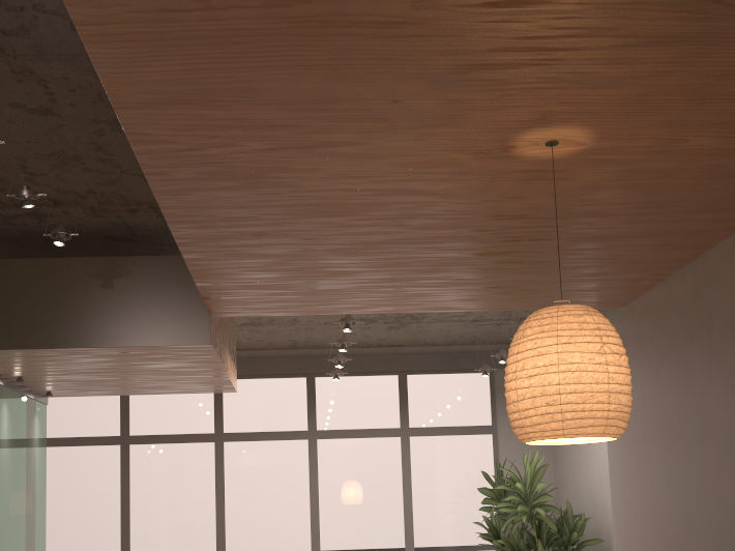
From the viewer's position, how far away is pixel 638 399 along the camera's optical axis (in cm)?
554

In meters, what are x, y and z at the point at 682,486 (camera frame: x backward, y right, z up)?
(-4.87, 1.70, -1.13)

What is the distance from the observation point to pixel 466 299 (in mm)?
5479

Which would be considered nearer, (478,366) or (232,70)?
(232,70)

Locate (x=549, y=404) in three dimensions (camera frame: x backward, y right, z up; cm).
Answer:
(-285, 57, -40)

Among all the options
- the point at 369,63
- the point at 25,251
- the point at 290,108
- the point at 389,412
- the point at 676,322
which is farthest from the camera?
the point at 389,412

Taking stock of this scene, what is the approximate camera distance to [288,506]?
965cm

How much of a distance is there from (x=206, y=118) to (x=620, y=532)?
4151 millimetres

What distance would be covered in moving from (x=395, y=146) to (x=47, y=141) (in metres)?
2.12

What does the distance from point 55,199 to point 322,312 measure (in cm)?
169

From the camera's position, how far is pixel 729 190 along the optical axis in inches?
150

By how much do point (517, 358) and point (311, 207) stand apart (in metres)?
1.21

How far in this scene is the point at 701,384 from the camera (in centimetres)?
468

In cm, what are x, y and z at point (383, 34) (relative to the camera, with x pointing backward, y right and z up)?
(-252, 4, 63)

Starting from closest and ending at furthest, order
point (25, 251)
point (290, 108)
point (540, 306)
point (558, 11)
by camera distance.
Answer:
point (558, 11) → point (290, 108) → point (540, 306) → point (25, 251)

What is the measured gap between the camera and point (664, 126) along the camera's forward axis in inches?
125

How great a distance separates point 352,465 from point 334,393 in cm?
82

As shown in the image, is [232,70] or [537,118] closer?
[232,70]

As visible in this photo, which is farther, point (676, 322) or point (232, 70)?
point (676, 322)

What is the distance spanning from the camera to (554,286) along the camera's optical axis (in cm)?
525

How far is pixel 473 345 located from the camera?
33.7 feet

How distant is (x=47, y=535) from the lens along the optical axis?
9395 mm

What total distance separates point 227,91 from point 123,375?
13.9 feet
